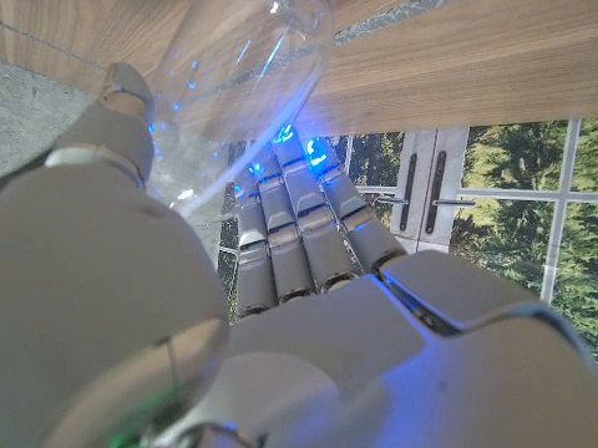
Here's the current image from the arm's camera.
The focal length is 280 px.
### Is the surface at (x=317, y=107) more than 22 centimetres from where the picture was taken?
yes

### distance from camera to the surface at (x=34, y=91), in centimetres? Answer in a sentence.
The camera depth at the surface at (x=34, y=91) is 58.1 centimetres.

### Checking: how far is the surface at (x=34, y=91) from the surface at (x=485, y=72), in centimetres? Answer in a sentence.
The Euclidean distance from the surface at (x=34, y=91) to the surface at (x=485, y=72) measures 82.2 centimetres.

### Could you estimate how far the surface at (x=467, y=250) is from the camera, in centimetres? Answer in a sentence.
The range from the camera to the surface at (x=467, y=250) is 41.8 centimetres.

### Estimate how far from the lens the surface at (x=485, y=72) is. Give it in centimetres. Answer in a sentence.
Seen from the camera, the surface at (x=485, y=72) lies at a depth of 30.1 centimetres.

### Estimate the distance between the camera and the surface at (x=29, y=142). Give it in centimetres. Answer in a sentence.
The surface at (x=29, y=142) has a depth from the camera of 58.5 centimetres.

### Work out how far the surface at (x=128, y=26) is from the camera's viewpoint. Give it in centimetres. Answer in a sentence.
The estimated depth of the surface at (x=128, y=26) from the camera is 33.9 centimetres.

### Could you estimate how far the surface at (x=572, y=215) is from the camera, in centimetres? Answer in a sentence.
In this image, the depth of the surface at (x=572, y=215) is roughly 35.1 centimetres.

